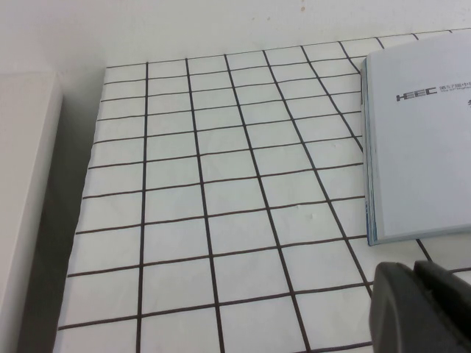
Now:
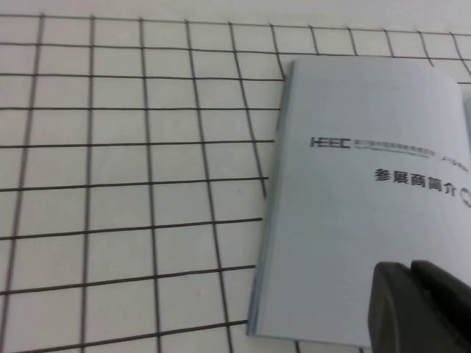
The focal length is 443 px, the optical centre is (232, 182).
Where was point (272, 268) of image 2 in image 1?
[382, 195]
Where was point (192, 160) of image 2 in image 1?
[285, 131]
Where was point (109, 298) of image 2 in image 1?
[227, 225]
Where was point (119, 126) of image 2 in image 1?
[218, 117]
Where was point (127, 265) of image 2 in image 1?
[240, 202]
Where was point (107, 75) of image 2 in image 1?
[202, 90]
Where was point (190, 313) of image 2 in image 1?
[306, 232]
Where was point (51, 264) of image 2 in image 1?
[174, 205]
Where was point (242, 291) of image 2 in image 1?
[355, 214]
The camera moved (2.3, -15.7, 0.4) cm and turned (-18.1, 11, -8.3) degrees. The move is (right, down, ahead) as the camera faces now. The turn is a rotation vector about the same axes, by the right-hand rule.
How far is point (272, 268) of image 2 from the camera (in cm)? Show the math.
Same point in image 1: (382, 195)
Lens distortion: small
With the camera's turn undone = (382, 195) rotated by (18.1, -11, 8.3) degrees = (302, 70)
Disparity in y = 70 - 268 = -198 px
Pixels from centre = 70 - 182 = -112 px
Depth = (focal length * move down - pixels from centre * move ahead) / disparity = (443 * (-15.7) - (-112) * 0.4) / (-198) = (-6955.1 - (-44.8)) / (-198) = -6910.3 / (-198) = 34.9 cm
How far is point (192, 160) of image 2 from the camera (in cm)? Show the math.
Same point in image 1: (285, 131)
Lens distortion: small
With the camera's turn undone = (285, 131) rotated by (18.1, -11, 8.3) degrees = (218, -18)
Disparity in y = -18 - 160 = -178 px
Pixels from centre = -18 - 182 = -200 px
Depth = (focal length * move down - pixels from centre * move ahead) / disparity = (443 * (-15.7) - (-200) * 0.4) / (-178) = (-6955.1 - (-80)) / (-178) = -6875.1 / (-178) = 38.6 cm
